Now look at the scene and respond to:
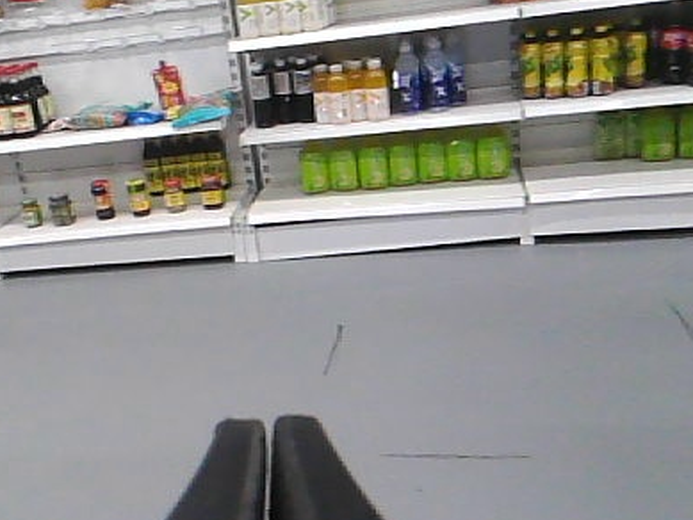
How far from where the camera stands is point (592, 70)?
8.965 ft

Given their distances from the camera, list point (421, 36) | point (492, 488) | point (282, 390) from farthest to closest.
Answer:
point (421, 36) → point (282, 390) → point (492, 488)

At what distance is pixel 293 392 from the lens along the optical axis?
6.748ft

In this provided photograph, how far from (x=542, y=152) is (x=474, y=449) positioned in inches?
59.70

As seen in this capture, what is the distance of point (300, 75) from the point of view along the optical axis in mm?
2817

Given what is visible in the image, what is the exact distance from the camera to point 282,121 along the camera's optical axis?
289.3 cm

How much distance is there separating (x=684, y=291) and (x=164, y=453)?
1396mm

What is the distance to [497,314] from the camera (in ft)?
7.716

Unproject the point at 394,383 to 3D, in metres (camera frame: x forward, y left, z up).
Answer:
(2.052, -0.109, -0.286)

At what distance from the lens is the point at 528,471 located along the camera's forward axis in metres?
1.707

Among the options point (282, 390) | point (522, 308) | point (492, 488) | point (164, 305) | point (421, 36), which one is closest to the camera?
point (492, 488)

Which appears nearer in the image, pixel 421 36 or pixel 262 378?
pixel 262 378

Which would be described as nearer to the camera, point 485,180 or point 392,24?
point 392,24

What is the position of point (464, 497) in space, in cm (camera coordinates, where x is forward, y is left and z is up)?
(164.0, -21.2, -43.4)

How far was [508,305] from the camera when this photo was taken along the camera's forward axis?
239.2cm

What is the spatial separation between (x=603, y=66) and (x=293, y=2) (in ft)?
3.079

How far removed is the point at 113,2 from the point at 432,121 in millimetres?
1177

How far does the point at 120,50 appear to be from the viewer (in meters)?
3.068

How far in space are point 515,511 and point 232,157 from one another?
1.896 metres

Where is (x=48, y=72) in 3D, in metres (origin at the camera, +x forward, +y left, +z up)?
(3.114, 1.074, 0.681)

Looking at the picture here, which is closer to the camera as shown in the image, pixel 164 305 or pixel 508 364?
pixel 508 364

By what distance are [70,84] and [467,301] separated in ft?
5.484

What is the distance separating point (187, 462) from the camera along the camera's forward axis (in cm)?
182.1
